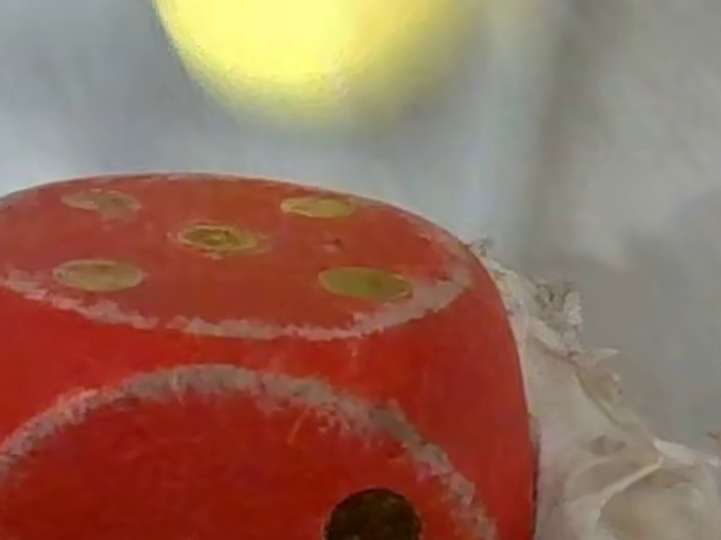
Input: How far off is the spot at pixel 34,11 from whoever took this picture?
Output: 28.4 cm, roughly.
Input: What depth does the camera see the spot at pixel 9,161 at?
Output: Its depth is about 30.0 cm.
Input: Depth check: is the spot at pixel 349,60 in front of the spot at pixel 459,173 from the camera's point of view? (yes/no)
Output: Yes
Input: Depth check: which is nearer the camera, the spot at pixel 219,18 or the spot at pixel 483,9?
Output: The spot at pixel 219,18 is nearer.
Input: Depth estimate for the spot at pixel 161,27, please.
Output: 28.6 cm from the camera.
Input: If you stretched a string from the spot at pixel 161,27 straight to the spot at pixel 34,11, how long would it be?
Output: Looks like 3.3 cm.
